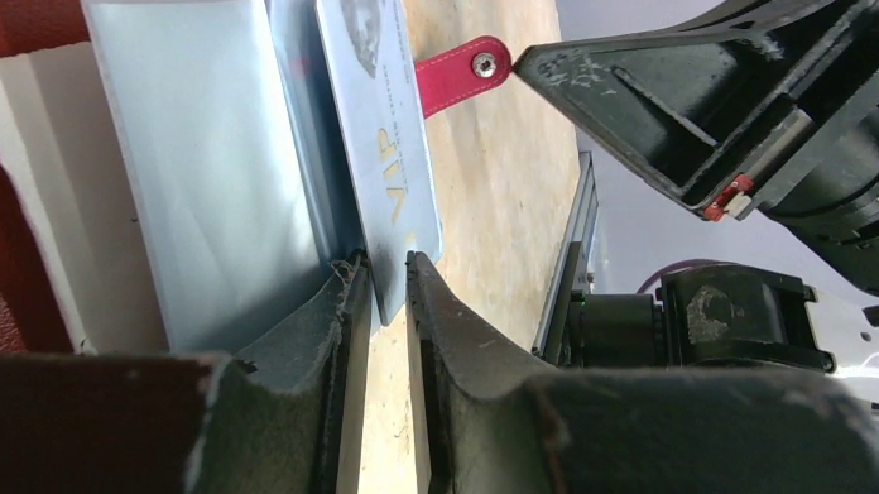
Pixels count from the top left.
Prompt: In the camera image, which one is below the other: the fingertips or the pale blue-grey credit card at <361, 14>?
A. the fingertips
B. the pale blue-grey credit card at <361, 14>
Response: A

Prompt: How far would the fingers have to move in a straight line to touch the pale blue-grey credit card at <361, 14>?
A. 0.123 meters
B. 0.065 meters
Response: B

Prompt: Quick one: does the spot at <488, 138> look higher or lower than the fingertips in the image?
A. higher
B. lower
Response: A

